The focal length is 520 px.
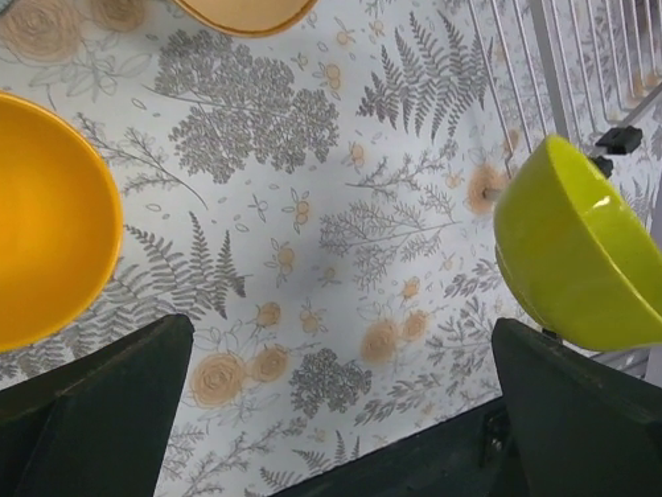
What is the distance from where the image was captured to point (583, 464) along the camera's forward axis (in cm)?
9.1

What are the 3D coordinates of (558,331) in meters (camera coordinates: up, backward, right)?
(-0.038, -0.236, 0.106)

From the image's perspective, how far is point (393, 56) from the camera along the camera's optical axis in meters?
0.387

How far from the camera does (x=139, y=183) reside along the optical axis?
30.4 cm

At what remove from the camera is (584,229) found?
20.5 cm

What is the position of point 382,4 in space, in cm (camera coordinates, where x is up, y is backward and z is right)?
(17.4, -37.3, 3.7)

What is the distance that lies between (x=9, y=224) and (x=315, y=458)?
0.967ft

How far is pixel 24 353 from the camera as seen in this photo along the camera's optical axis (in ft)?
0.943

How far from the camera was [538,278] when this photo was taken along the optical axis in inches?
8.90

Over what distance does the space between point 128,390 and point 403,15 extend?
0.356 metres

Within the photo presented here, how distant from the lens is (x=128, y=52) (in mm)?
286

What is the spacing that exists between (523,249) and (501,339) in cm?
10.0

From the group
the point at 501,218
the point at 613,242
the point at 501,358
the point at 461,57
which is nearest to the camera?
the point at 501,358

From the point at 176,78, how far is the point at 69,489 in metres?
0.262

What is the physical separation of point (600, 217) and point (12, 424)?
28.8 cm

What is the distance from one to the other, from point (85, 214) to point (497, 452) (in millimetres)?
521

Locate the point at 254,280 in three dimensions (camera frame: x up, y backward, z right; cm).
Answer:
(-2.3, -36.1, -5.3)

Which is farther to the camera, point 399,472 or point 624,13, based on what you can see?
point 624,13

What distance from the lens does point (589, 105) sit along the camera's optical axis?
541 millimetres

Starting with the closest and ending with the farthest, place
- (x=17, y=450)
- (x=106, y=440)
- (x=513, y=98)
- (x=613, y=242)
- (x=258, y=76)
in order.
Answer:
1. (x=17, y=450)
2. (x=106, y=440)
3. (x=613, y=242)
4. (x=258, y=76)
5. (x=513, y=98)

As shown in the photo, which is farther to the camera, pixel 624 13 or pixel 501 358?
pixel 624 13

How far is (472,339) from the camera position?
20.43 inches

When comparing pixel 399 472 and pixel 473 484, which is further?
pixel 473 484
